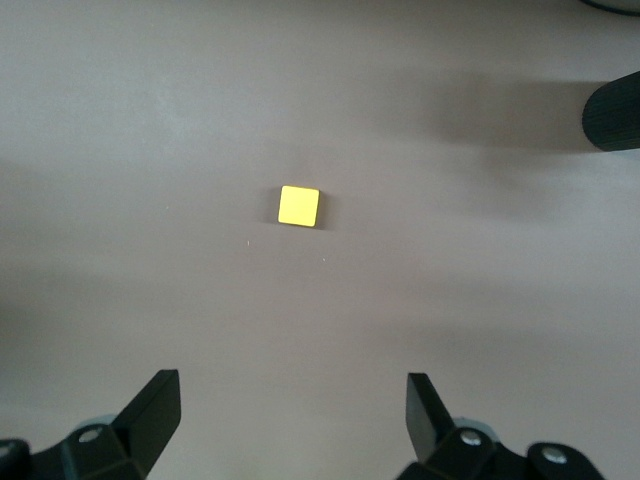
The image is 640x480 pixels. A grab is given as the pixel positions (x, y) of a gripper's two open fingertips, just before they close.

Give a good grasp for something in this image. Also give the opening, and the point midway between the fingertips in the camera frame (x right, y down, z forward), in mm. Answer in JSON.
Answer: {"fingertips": [[275, 201], [324, 208]], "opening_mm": 70, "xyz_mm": [-31, -51, 544]}

